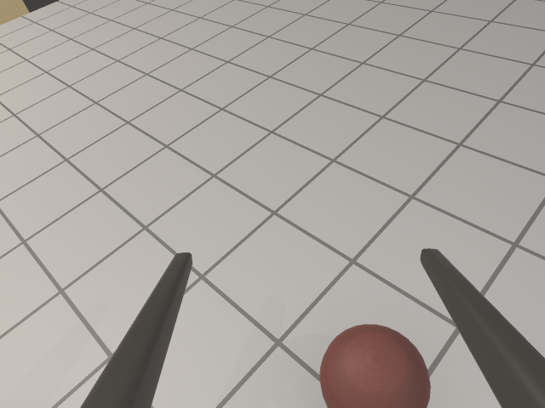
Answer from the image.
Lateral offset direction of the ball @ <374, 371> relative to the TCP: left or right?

Should be right.

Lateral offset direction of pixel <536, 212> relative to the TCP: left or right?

Should be right.

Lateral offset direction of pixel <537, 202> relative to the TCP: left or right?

Should be right.

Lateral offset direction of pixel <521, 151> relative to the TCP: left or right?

Should be right.

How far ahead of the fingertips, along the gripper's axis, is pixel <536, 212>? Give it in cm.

About 7.9cm, forward only.

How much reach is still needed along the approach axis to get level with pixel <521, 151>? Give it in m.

Around 0.124m forward.

